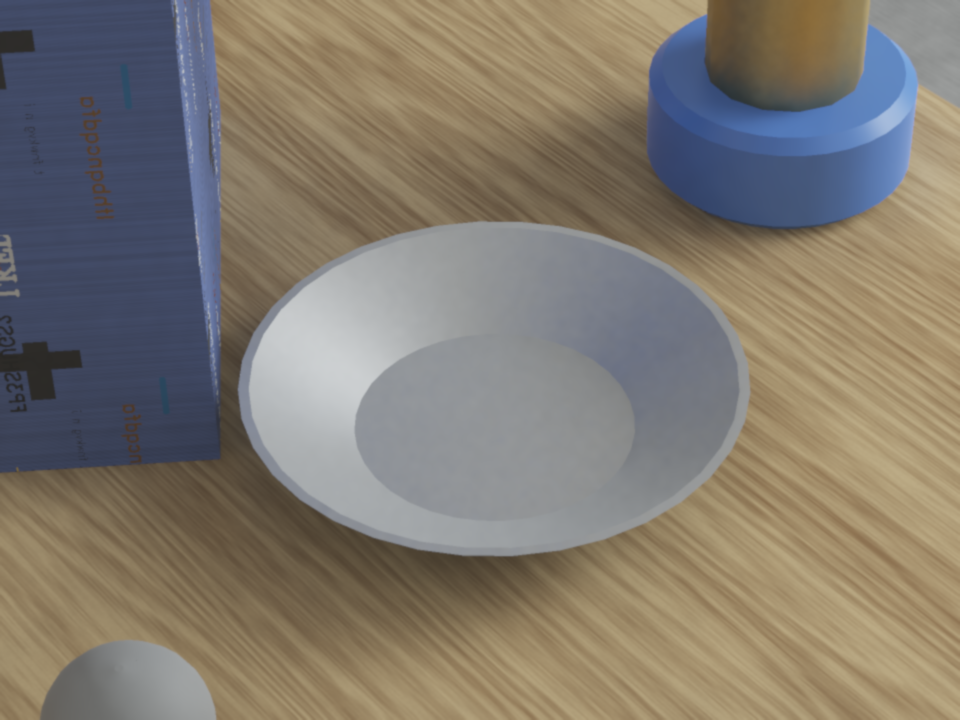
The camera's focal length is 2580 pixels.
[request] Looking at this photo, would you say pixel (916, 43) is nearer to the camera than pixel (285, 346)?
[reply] No.
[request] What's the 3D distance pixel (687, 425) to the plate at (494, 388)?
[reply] About 61mm.
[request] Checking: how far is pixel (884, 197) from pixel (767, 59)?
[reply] About 63mm.
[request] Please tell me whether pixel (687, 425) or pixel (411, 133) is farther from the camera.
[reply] Pixel (411, 133).
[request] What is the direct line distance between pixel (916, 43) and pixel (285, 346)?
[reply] About 1844mm.
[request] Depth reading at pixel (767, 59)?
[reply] About 786mm.
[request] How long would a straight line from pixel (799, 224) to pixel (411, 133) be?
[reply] About 135mm.
